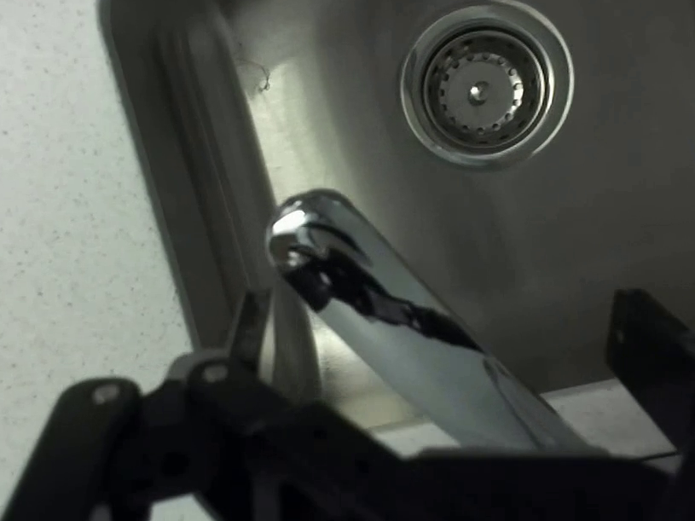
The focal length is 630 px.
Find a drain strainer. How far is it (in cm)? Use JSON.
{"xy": [486, 75], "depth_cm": 44.5}
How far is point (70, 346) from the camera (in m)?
0.325
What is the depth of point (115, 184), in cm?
31.3
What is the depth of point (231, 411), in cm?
10.4
